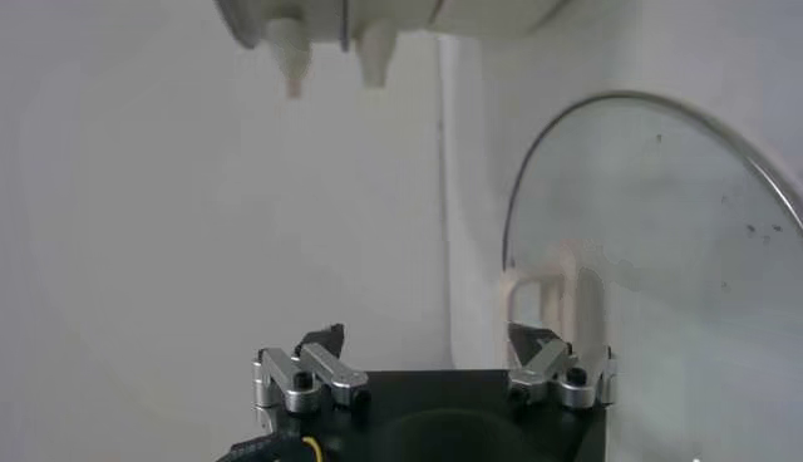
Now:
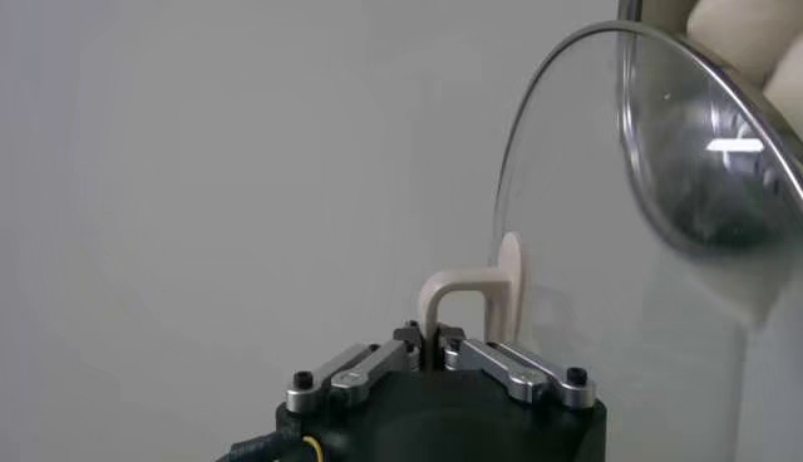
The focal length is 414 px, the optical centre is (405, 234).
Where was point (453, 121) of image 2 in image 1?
[151, 30]
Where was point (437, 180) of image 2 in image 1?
[140, 94]
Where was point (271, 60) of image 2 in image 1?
out of view
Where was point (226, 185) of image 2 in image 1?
out of view
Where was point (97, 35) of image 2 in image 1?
out of view
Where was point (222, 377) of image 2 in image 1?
out of view
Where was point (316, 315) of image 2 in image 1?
[7, 258]
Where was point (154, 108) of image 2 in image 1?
out of view
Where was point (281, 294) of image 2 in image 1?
out of view
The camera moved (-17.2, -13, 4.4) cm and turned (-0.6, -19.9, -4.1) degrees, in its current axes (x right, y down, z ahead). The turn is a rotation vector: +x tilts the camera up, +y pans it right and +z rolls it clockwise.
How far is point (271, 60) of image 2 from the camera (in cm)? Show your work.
In image 1: out of view, so can't triangulate
Depth ≈ 58.3 cm
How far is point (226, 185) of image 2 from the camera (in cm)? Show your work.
In image 1: out of view, so can't triangulate
Depth ≈ 63.2 cm
